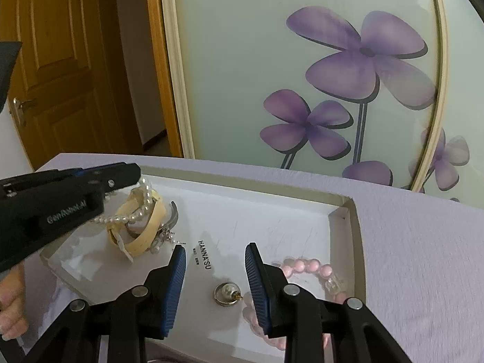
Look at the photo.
Q: Figure out whether the wooden door or the shallow white tray is nearer the camera.
A: the shallow white tray
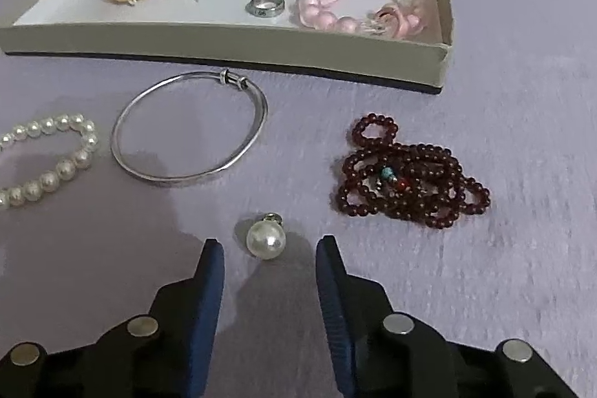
Q: Figure out whether the loose pearl pendant or the tray is nearer the camera.
A: the loose pearl pendant
